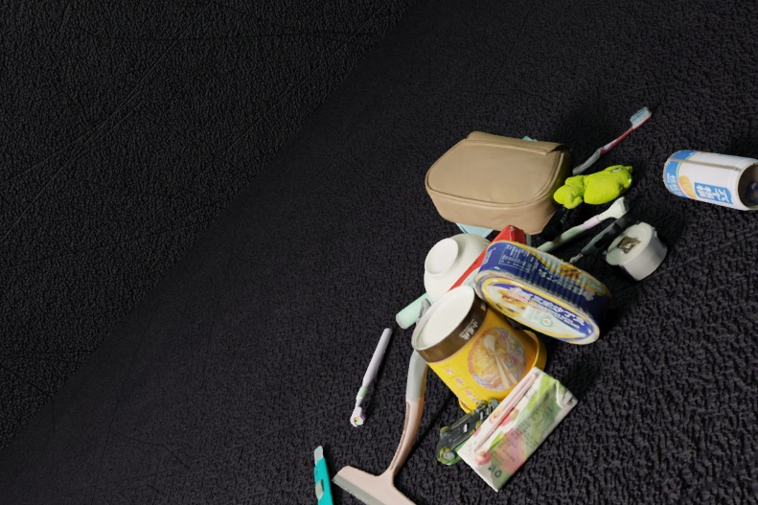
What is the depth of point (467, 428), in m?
0.924
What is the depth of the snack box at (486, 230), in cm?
134.4
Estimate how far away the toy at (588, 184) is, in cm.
113.9
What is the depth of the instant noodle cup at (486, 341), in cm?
98.3
